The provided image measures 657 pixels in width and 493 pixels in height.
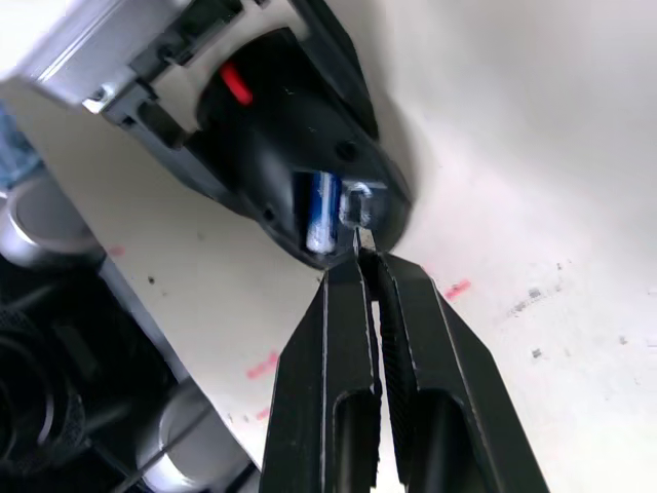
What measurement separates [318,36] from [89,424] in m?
0.335

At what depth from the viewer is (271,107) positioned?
0.521 ft

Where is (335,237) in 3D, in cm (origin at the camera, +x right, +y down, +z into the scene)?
(0.4, -0.3, 17.1)

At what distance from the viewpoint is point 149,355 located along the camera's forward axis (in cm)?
36.9

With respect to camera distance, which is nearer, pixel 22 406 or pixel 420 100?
pixel 420 100

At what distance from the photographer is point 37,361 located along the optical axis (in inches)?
11.88

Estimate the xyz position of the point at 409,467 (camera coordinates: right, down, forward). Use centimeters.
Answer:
(1.4, 3.7, 6.6)

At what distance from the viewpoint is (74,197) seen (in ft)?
0.706

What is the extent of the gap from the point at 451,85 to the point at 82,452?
0.371m

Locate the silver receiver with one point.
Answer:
(356, 202)

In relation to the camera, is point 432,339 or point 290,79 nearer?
point 432,339

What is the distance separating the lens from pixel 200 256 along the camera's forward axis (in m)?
0.202

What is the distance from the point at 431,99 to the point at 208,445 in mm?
326

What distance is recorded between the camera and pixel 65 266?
36.4 centimetres

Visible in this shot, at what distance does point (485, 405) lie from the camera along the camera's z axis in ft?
0.194

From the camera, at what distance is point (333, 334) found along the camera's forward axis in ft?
0.220

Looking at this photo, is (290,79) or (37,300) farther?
(37,300)

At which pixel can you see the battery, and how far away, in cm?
(323, 210), 16.6 cm

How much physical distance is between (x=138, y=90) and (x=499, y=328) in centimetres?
17.0
